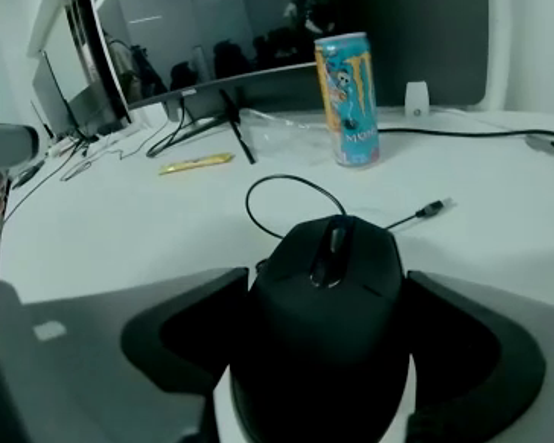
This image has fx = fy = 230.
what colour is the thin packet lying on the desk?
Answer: Yellow
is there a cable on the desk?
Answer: Yes, more than one
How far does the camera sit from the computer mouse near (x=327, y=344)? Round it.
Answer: 9 cm
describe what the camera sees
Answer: A black computer mouse is between the gripper's fingers above a white desk, with a blue and orange drink can, a yellow packet, cables and monitors behind it.
